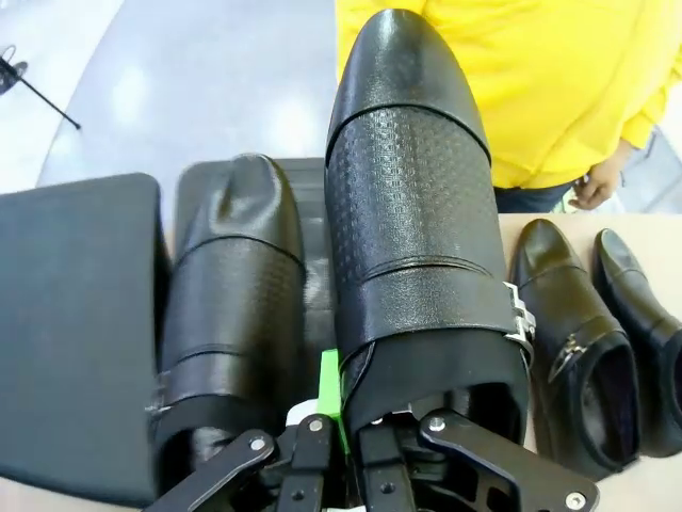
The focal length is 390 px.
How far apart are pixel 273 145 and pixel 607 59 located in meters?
1.27

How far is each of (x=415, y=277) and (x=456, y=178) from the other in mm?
45

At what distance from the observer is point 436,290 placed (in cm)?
11.7

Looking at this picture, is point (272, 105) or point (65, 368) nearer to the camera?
point (65, 368)

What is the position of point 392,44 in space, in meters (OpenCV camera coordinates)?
(0.023, -0.102, 0.161)

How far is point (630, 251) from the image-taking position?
38.3cm

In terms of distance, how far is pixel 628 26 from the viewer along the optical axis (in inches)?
10.28

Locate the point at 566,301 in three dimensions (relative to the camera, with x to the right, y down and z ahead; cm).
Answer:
(20.5, 3.6, 31.6)

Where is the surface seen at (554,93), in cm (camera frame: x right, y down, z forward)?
(23.1, -18.5, 35.4)

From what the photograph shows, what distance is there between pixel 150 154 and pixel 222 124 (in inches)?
12.39

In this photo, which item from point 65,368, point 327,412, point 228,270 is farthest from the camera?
point 65,368

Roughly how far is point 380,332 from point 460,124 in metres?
0.09

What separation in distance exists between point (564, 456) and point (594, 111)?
37.1cm

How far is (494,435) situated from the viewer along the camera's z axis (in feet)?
0.30

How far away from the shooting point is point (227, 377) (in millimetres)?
160

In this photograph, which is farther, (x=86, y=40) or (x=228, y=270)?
(x=86, y=40)

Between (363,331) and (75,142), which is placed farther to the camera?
(75,142)

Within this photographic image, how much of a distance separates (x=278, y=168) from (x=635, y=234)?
0.48 m

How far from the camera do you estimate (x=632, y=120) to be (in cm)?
43.3

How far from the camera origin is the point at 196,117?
145.5 cm

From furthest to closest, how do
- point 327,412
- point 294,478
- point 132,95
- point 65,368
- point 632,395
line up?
1. point 132,95
2. point 632,395
3. point 65,368
4. point 327,412
5. point 294,478

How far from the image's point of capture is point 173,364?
172 millimetres

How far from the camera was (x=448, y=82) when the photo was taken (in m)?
0.16
